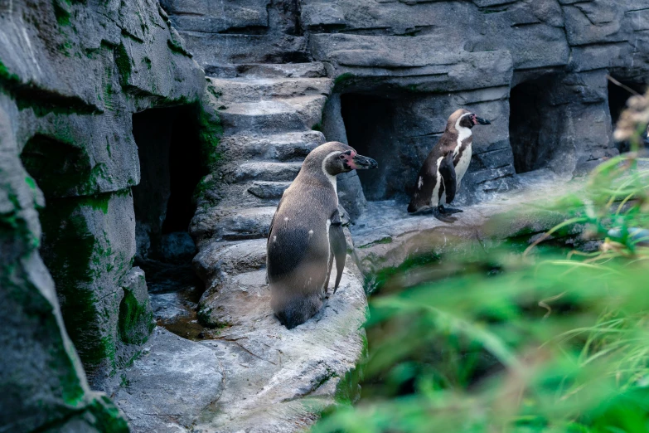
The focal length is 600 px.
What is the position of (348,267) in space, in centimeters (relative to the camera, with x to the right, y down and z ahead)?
(16, 34, 400)

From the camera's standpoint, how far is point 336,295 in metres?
3.51

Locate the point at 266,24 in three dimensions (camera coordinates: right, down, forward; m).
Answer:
(-0.62, -2.04, 6.32)

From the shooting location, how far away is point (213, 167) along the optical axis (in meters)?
4.79

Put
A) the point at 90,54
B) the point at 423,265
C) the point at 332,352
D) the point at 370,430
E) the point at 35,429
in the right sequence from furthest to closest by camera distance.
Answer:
the point at 423,265 > the point at 332,352 > the point at 90,54 > the point at 35,429 > the point at 370,430

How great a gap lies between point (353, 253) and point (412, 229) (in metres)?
1.67

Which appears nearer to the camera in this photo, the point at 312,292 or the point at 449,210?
the point at 312,292

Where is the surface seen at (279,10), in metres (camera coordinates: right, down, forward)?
(-0.48, -2.23, 6.45)

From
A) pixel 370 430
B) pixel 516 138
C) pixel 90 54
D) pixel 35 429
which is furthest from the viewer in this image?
pixel 516 138

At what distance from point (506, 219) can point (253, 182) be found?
3676 millimetres

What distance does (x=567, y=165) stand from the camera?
7496 mm

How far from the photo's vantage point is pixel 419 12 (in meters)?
6.54

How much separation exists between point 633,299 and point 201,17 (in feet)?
19.4

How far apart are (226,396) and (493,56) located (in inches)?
214

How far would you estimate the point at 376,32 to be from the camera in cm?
646

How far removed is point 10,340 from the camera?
105 cm

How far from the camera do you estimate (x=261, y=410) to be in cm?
233

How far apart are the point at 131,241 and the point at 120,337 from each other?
1.46 ft

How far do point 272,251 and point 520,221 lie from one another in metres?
3.60

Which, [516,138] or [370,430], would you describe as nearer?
[370,430]

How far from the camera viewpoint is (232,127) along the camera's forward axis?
4.98 m

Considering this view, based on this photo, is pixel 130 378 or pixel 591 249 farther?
pixel 591 249

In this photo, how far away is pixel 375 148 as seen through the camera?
741 cm
